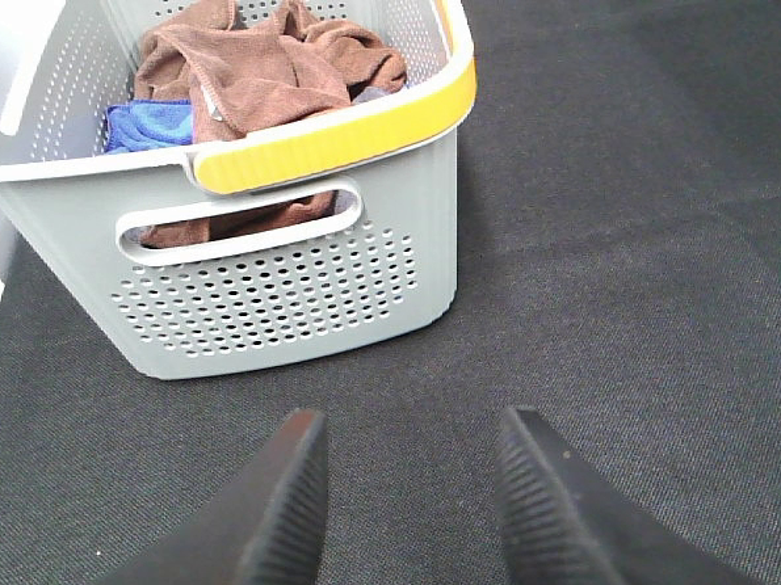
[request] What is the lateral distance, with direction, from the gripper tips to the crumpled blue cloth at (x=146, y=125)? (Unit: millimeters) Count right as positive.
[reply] -191
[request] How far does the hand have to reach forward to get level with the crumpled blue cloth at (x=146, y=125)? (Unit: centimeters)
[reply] 40.3
